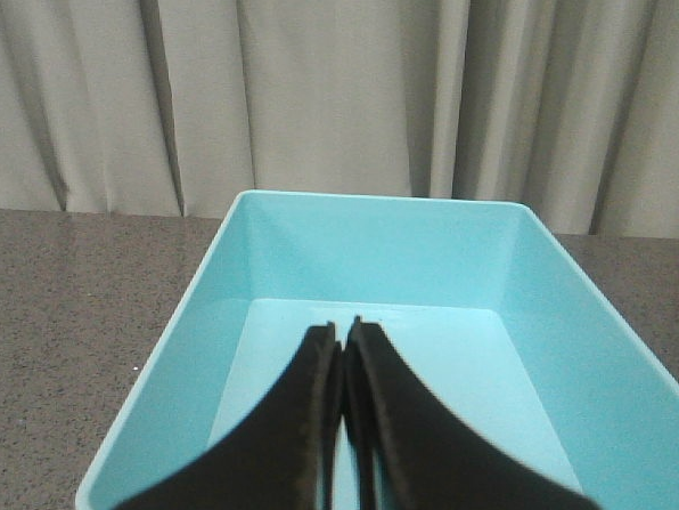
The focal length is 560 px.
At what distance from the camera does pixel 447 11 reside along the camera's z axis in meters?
0.568

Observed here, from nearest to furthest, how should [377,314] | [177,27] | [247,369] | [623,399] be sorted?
1. [623,399]
2. [247,369]
3. [377,314]
4. [177,27]

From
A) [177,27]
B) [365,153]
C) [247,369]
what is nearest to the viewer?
[247,369]

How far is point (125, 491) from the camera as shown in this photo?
0.709ft

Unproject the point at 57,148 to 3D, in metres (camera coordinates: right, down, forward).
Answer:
(-0.318, -0.120, 0.632)

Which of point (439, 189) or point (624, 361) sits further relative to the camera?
point (439, 189)

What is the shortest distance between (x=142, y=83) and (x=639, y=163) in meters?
0.567

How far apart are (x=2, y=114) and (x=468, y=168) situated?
528 millimetres

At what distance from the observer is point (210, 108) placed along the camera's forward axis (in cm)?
59.5

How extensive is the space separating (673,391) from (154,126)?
54.3 cm

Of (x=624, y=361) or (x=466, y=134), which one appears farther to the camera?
(x=466, y=134)

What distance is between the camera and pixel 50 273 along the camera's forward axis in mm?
530

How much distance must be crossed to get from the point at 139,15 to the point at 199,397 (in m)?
0.425

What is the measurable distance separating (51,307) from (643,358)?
1.435 ft

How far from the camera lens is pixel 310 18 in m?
0.571

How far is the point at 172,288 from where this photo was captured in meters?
0.513

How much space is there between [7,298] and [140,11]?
30.6cm

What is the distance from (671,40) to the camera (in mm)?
591

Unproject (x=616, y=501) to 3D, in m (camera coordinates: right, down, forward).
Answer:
(0.140, 0.124, 0.289)

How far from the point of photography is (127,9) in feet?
1.817

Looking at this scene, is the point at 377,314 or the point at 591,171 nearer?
the point at 377,314

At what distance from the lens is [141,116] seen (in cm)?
60.3

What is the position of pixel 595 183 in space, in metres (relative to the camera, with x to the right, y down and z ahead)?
(0.301, -0.085, 0.657)
